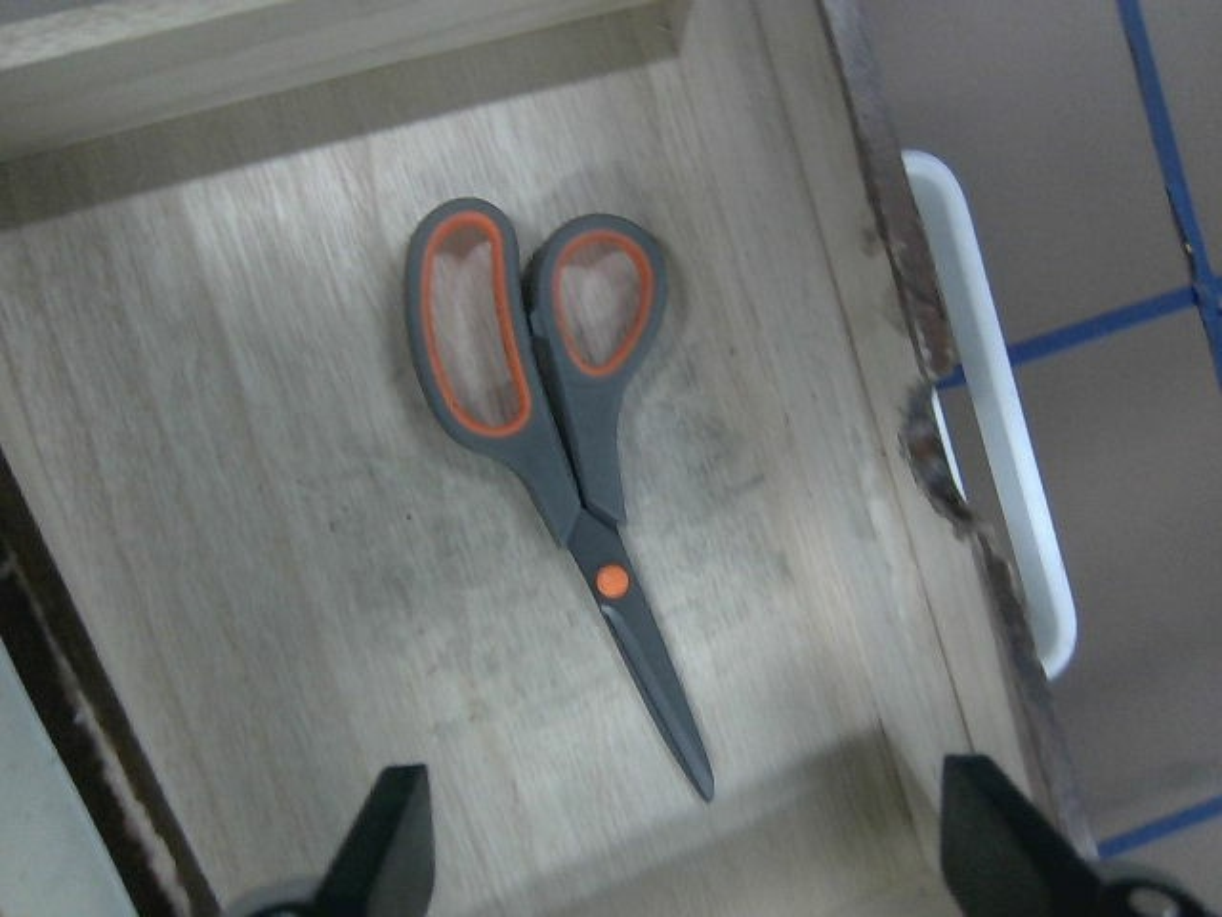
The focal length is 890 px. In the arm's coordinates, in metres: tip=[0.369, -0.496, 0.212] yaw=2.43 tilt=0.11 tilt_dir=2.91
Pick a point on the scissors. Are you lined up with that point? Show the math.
Scissors: pixel (558, 434)
Where the gripper would land: (621, 630)
Offset right in the picture ≈ -0.018 m
Offset up in the picture ≈ 0.061 m
Picture right, in the arm's axes = (cos(yaw), sin(yaw)) = (cos(2.43), sin(2.43)) = (-0.757, 0.653)
Picture up, in the arm's axes = (-sin(yaw), cos(yaw)) = (-0.653, -0.757)
Move = offset right × picture right + offset up × picture up = -0.018 × (-0.757, 0.653) + 0.061 × (-0.653, -0.757) = (-0.026, -0.058) m
Goal = tip + move = (0.369, -0.496) + (-0.026, -0.058) = (0.343, -0.554) m
Length of the move = √((-0.026)² + (-0.058)²) = 0.064 m
Lined up (within 0.02 m)? 0.064 ≥ 0.02, so no
